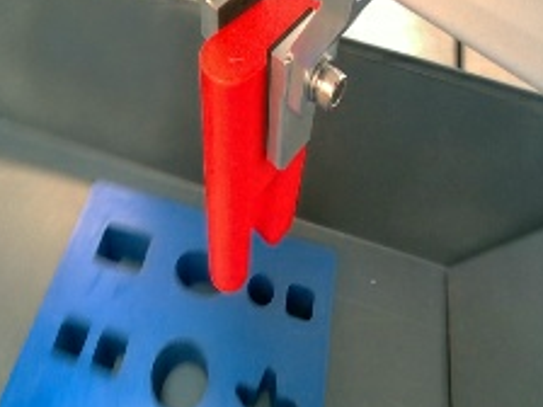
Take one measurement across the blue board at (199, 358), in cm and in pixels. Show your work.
Physical size ≈ 22.9 cm
Endpoints: (25, 345), (325, 368)
Size in pixels = sqrt((325 - 25)^2 + (368 - 345)^2) = 301 px
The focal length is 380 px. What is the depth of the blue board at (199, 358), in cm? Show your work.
Distance = focal length * physical size / size in pixels = 380 * 22.9 / 301 = 28.9 cm
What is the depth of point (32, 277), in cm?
36.4
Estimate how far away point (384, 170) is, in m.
0.355
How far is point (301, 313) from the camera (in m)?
0.337
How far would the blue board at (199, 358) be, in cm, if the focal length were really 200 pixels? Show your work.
Distance = focal length * physical size / size in pixels = 200 * 22.9 / 301 = 15.2 cm
